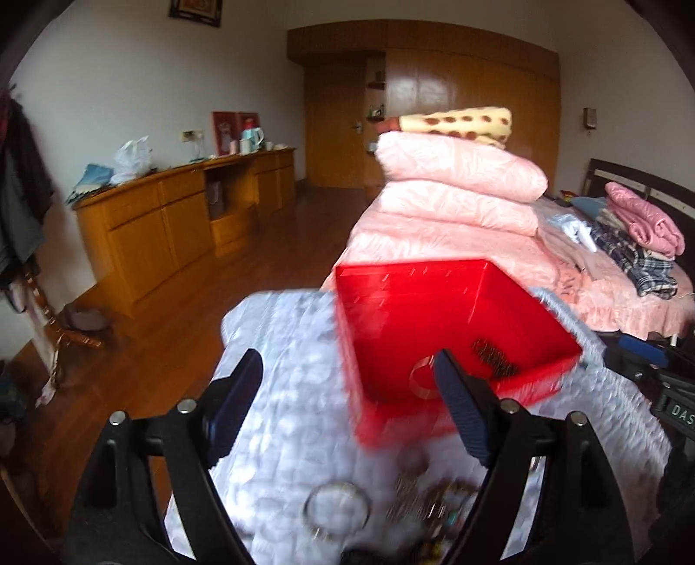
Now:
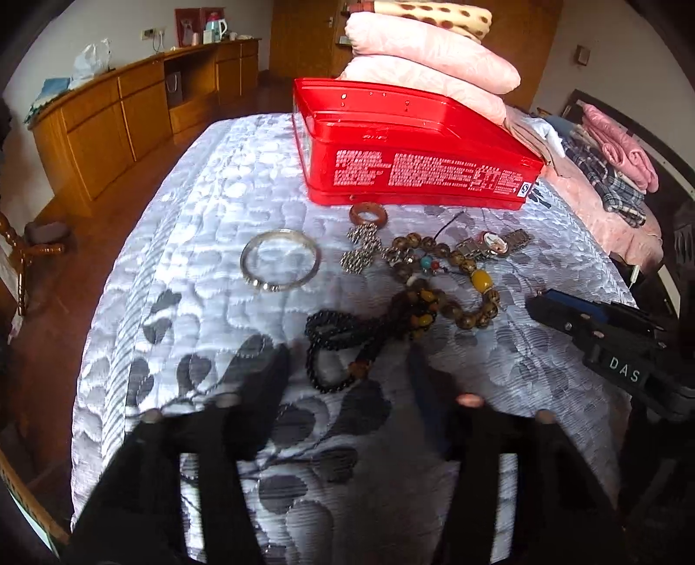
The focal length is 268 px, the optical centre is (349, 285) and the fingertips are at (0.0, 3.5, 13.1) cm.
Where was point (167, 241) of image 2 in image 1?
[231, 475]
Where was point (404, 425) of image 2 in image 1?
out of view
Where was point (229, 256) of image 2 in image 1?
[291, 503]
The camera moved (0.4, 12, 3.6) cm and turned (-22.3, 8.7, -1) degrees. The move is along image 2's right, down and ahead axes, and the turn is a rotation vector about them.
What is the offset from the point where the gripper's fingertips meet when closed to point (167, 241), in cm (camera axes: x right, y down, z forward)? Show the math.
Same point in image 1: (231, 475)
Lens distortion: too large to triangulate
Estimated depth ≈ 16.5 cm
Right of the camera ≈ -13.6 cm
Down from the camera ≈ -3.3 cm
Offset = (right, down, depth) - fingertips = (-13.6, -3.3, 16.5) - (0.0, 3.5, 13.1) = (-13.6, -6.8, 3.4) cm
Between the fingers? no
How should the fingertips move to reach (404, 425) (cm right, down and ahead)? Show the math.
Same point in image 1: out of view, so can't triangulate
Estimated depth ≈ 11.4 cm
Right of the camera ≈ 2.6 cm
Down from the camera ≈ 6.7 cm
Offset = (right, down, depth) - fingertips = (2.6, 6.7, 11.4) - (0.0, 3.5, 13.1) = (2.6, 3.2, -1.7) cm
Between the fingers? no
